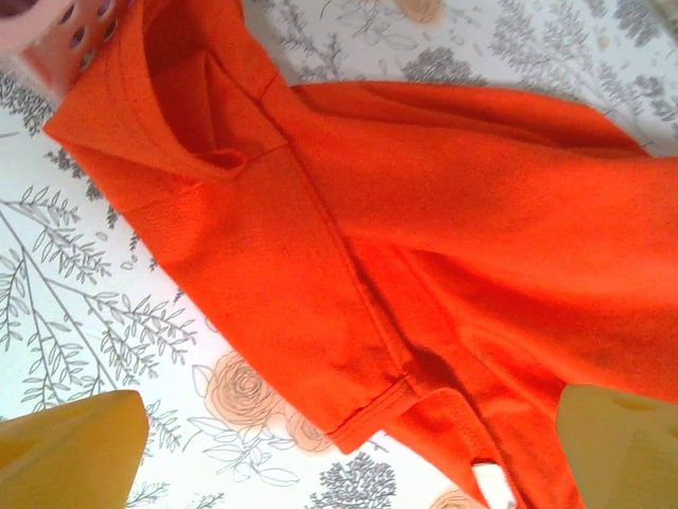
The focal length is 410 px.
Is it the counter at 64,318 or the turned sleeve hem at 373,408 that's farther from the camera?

The turned sleeve hem is further.

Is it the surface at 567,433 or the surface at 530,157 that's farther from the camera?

The surface at 530,157 is further.

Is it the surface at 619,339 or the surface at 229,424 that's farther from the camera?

The surface at 619,339 is further.

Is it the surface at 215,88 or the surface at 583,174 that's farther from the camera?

The surface at 583,174 is further.

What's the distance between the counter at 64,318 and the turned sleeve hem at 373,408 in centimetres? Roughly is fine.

About 15 centimetres apart.

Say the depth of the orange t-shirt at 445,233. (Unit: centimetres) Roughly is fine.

It's roughly 22 centimetres from the lens.

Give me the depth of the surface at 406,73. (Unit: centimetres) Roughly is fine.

24 centimetres from the camera.

